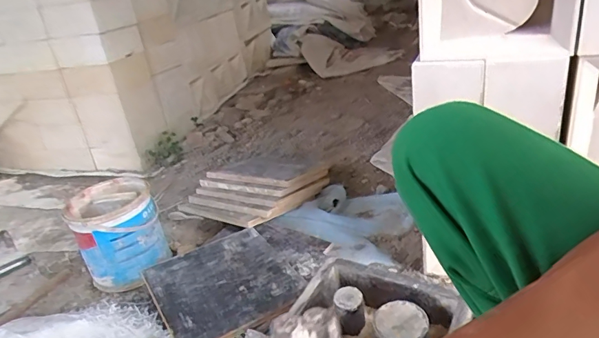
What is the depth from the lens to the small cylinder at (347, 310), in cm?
67.3
